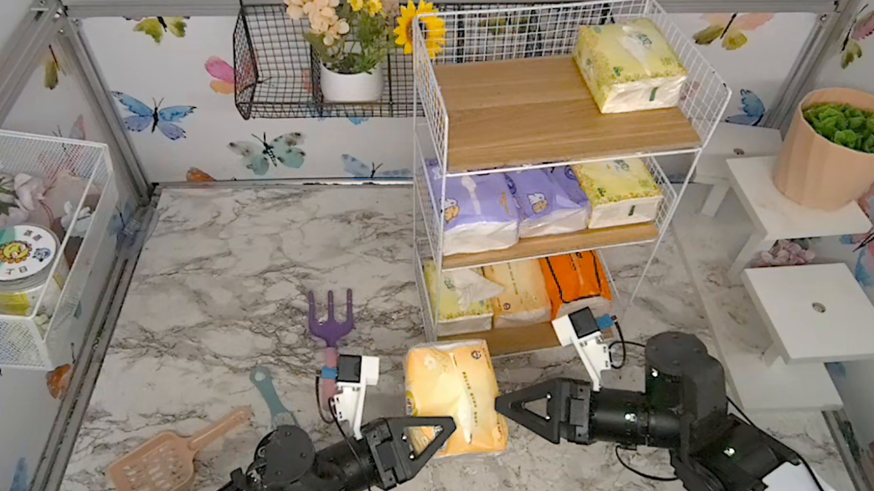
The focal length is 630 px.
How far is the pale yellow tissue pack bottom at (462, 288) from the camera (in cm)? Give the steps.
Real size: about 11.4 cm
Edges: (426, 291), (497, 284)
Apparent size = sqrt((497 - 426)^2 + (291 - 284)^2) = 71 px
Depth = focal length * real size / apparent size = 630 * 11.4 / 71 = 101.2 cm
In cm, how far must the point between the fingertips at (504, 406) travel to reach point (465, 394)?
5.8
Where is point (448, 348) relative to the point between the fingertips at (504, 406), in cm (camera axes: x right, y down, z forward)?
-6.4, -6.6, -0.1
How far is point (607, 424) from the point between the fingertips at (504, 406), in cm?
11.7
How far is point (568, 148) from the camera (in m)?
0.698
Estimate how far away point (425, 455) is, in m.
0.673
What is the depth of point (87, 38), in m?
1.016
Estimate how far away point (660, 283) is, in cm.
109.4
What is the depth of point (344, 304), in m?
1.059
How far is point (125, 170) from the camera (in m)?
1.195
